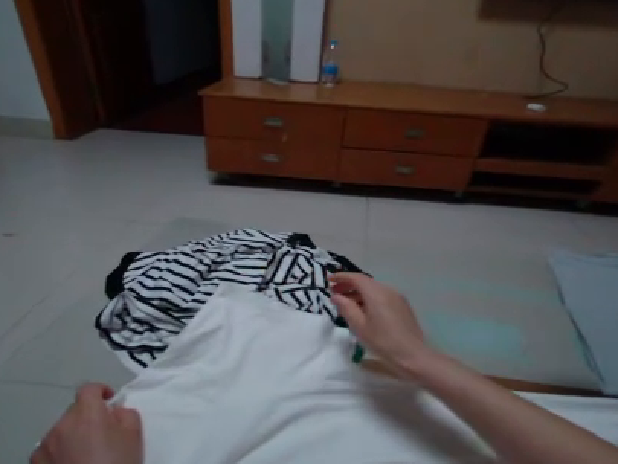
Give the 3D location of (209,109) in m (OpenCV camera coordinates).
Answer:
(-0.365, -0.609, 1.816)

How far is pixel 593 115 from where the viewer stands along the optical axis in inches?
73.99

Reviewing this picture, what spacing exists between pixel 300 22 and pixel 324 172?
0.785 meters

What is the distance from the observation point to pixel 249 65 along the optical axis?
2022mm

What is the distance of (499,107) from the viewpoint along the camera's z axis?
172.5 centimetres

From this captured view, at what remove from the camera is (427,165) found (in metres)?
1.800

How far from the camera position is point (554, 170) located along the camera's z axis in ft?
6.231

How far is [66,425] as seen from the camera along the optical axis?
0.379 m

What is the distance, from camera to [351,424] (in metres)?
0.428

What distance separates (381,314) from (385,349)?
0.136ft

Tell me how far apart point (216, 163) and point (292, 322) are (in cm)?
160.4

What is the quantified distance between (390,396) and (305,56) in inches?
75.39

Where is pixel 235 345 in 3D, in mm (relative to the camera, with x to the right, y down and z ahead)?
(-77, 161, 511)

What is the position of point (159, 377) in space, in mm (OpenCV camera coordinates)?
(-148, 193, 481)

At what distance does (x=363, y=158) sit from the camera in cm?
179.8

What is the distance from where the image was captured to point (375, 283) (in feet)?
1.449

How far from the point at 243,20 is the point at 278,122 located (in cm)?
56.5
